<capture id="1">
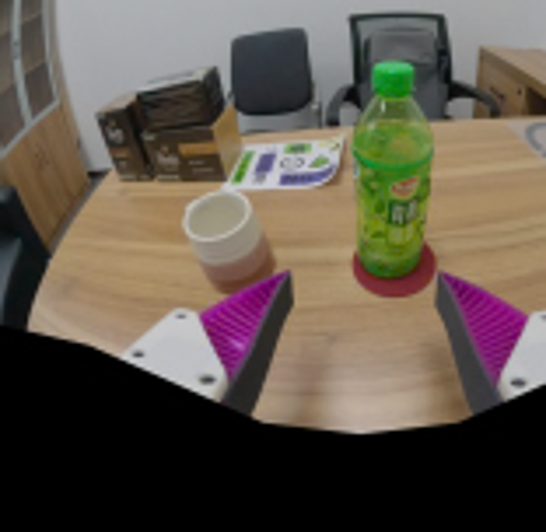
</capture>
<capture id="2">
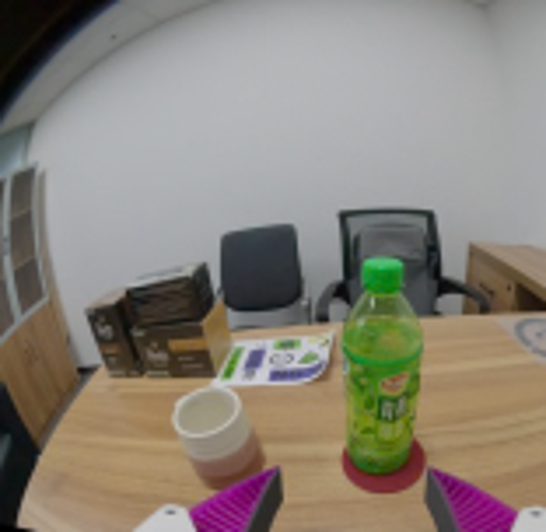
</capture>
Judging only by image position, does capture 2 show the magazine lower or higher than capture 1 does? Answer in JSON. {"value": "lower"}
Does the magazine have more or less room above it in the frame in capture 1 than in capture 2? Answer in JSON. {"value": "less"}
